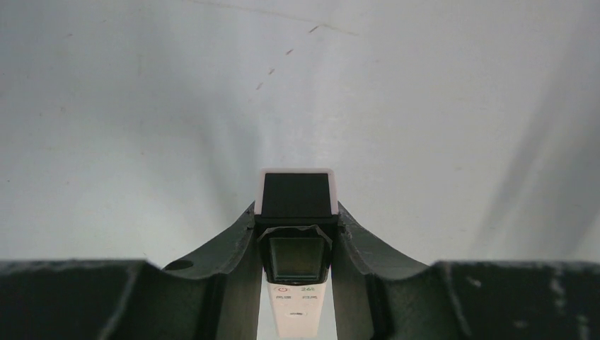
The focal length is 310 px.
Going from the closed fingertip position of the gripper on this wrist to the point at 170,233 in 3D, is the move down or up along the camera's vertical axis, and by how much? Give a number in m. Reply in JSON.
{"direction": "down", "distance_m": 0.023}

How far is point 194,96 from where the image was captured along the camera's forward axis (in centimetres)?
17.5

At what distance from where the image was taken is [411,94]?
0.694 ft

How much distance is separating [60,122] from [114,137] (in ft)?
0.085

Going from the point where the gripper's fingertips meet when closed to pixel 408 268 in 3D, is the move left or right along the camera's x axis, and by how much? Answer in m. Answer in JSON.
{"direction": "right", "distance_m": 0.027}

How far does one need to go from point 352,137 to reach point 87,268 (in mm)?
191

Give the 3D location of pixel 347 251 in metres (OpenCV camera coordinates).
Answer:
(0.013, 0.024, 0.091)

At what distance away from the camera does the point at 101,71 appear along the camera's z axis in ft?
0.518

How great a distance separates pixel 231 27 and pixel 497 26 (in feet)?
0.594

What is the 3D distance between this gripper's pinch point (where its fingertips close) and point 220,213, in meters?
0.080

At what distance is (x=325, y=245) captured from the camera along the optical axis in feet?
0.402

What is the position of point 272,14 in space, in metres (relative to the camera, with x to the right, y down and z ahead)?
(-0.017, -0.087, 0.169)

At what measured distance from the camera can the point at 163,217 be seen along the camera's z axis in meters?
0.198

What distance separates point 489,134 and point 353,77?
0.431 ft

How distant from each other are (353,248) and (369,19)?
0.151 m

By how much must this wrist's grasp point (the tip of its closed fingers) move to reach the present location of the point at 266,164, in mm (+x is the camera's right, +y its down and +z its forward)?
(-22, -23, 54)

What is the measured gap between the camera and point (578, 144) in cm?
27.6

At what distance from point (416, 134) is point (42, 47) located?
229 millimetres

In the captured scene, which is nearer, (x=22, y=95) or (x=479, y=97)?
(x=22, y=95)

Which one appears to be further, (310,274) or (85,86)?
(85,86)

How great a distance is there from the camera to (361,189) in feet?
0.758

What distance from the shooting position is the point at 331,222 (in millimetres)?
114

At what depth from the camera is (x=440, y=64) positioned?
0.684 feet

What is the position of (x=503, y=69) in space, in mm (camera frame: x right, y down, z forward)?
(149, -75, 223)

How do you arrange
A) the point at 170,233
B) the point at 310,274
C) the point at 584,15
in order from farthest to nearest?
the point at 584,15, the point at 170,233, the point at 310,274

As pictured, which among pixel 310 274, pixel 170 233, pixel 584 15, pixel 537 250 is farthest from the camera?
pixel 537 250

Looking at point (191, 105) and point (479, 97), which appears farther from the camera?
point (479, 97)
